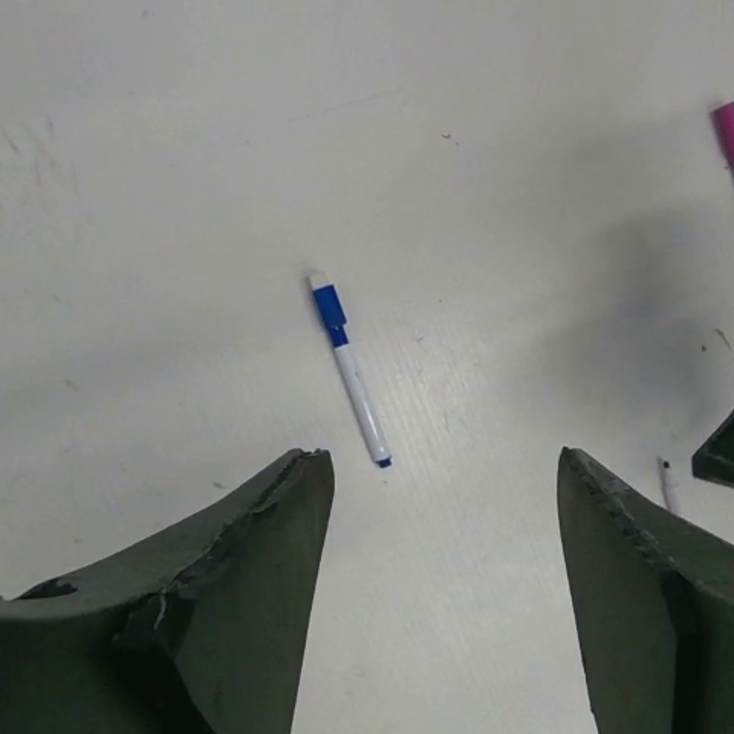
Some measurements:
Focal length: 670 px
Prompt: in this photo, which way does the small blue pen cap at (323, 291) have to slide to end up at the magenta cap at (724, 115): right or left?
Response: right

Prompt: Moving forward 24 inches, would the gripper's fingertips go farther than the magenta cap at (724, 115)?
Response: yes

